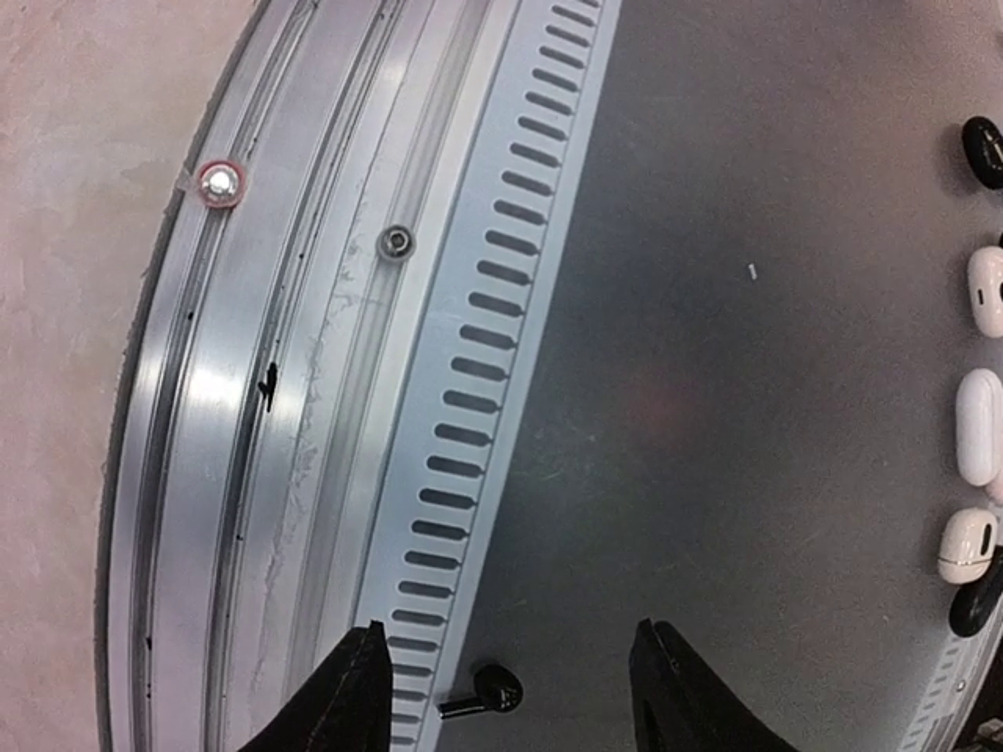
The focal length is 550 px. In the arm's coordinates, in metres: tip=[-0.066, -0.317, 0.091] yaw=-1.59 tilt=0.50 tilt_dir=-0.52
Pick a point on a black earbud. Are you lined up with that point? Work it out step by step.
Black earbud: at (496, 685)
Spot straight below the gripper: (443, 528)
Error right in the picture ≈ 0.014 m
Error up in the picture ≈ -0.060 m
Picture right, in the arm's axes = (cos(yaw), sin(yaw)) = (cos(-1.59), sin(-1.59)) = (-0.019, -1.000)
Picture up, in the arm's axes = (-sin(yaw), cos(yaw)) = (1.000, -0.019)
Move = error right * picture right + error up * picture up = 0.014 * (-0.019, -1.000) + (-0.060) * (1.000, -0.019) = (-0.060, -0.013) m
Goal = tip + move = (-0.066, -0.317) + (-0.060, -0.013) = (-0.126, -0.330) m
Length of the move = sqrt((-0.060)^2 + (-0.013)^2) = 0.061 m
Lined up (within 0.02 m)? 0.061 >= 0.02, so no
